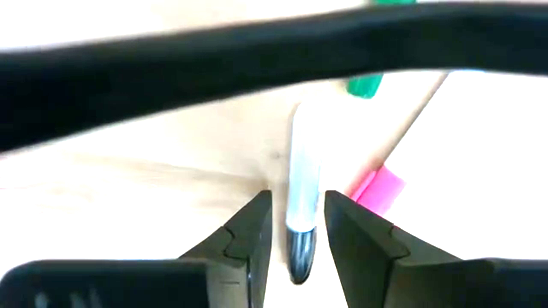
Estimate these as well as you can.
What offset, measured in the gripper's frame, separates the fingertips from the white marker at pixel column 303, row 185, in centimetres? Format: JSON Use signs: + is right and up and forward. {"right_cm": 0.0, "up_cm": 0.9, "forward_cm": -0.2}
